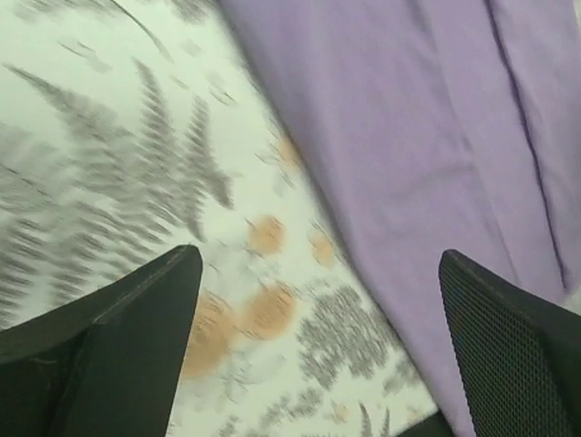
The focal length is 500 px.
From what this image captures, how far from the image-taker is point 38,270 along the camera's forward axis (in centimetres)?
18.5

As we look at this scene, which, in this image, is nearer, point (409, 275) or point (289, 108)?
point (289, 108)

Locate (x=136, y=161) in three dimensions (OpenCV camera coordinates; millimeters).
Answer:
(-60, -22, 197)

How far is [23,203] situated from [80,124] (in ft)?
0.110

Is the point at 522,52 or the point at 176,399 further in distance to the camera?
the point at 522,52

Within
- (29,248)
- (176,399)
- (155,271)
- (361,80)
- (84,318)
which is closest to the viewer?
(84,318)

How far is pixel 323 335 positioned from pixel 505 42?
8.66 inches

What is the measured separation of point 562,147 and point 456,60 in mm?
149

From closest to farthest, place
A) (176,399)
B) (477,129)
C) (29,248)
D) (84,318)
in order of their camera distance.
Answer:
(84,318) → (29,248) → (176,399) → (477,129)

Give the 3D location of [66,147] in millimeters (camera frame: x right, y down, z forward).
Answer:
(-80, -26, 181)

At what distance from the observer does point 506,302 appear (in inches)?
3.81

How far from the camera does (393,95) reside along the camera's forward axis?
26.8 centimetres

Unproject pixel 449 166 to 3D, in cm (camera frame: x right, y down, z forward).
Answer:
(10.1, -3.3, 30.9)

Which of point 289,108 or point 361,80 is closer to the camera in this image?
point 289,108

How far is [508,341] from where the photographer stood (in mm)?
93

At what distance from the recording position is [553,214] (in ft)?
1.309

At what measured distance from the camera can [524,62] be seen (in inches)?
12.83

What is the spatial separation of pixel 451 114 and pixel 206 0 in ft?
0.555

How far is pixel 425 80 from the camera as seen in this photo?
281mm

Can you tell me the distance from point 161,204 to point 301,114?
0.078 meters

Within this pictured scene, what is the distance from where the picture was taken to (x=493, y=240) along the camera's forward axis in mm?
355

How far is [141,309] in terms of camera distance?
10.7cm

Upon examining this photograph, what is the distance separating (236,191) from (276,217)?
0.026m
